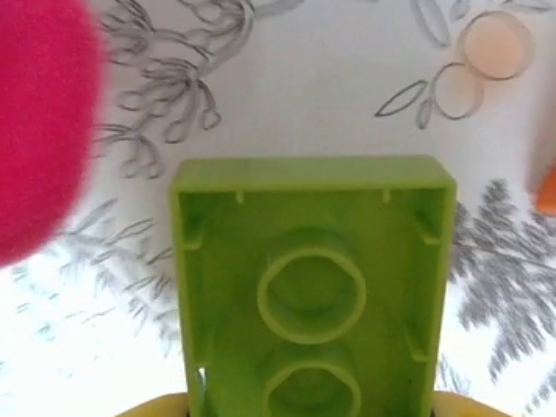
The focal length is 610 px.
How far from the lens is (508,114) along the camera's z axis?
0.354 ft

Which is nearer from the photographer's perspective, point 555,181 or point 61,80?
point 61,80

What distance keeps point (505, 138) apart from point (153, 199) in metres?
0.07

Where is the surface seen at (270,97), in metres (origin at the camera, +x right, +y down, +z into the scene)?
(-0.001, -0.019, 0.106)

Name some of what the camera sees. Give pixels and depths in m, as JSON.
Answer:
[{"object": "lime brick", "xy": [314, 361], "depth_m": 0.083}]

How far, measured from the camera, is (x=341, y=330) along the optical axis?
3.20 inches

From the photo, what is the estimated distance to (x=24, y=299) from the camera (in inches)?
4.59

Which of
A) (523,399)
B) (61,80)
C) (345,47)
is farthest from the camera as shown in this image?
(523,399)

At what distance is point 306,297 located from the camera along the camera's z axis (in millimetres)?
84

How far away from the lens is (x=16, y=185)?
0.07 m

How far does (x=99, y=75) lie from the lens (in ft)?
0.24

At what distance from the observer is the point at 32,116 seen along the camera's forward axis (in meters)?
0.07

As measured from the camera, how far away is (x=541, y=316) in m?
0.12

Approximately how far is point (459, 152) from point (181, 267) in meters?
0.06

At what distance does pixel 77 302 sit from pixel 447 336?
0.239ft

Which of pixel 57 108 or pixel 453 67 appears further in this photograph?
pixel 453 67

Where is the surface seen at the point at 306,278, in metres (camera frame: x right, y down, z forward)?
(0.004, 0.010, 0.083)

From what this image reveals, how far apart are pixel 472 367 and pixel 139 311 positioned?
0.07 metres
